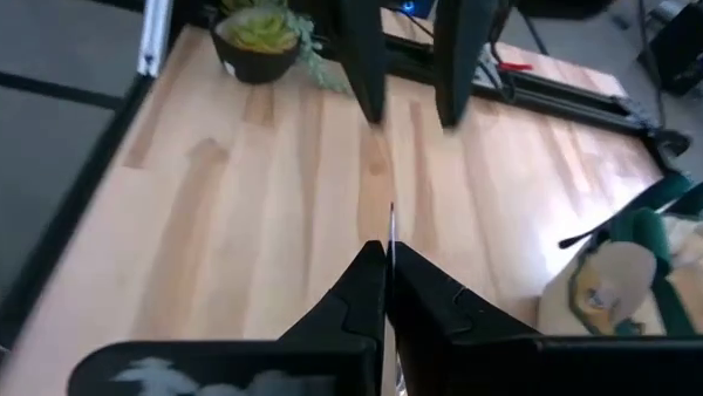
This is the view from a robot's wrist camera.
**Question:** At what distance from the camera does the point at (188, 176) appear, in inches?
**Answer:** About 14.0 inches.

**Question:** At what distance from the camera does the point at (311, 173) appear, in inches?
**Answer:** About 15.6 inches.

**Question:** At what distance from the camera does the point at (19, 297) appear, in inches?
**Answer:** About 10.4 inches.

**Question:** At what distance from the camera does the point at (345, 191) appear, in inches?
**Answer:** About 15.6 inches.

